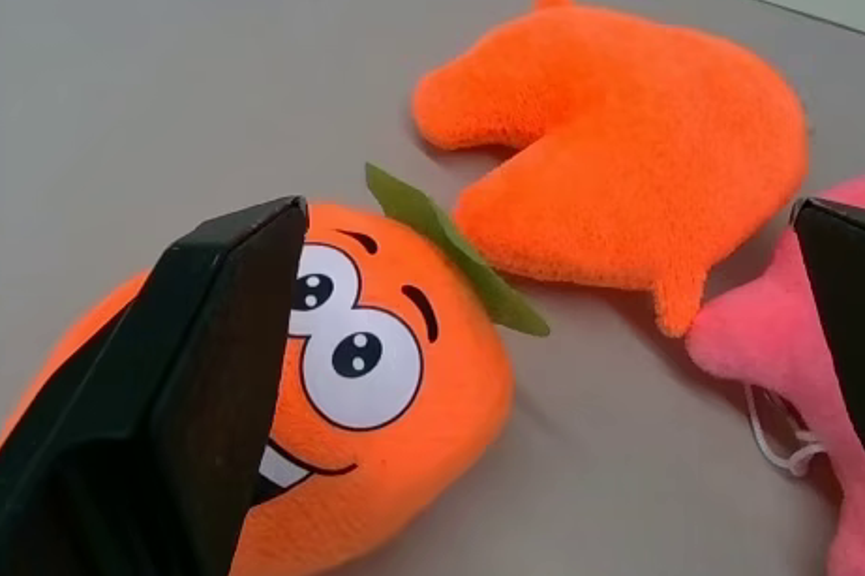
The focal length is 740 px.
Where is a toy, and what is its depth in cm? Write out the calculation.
Position in the image: (659, 137)
Opposite edges: (422, 79), (770, 215)
Size in the image = √((770 − 422)² + (215 − 79)²) = 374 px
True size ≈ 10.6 cm
Distance = focal length × true size ÷ size in the image = 740 × 10.6 ÷ 374 = 21.0 cm
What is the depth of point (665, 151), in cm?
19.3
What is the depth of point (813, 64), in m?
0.302
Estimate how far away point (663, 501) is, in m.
0.175
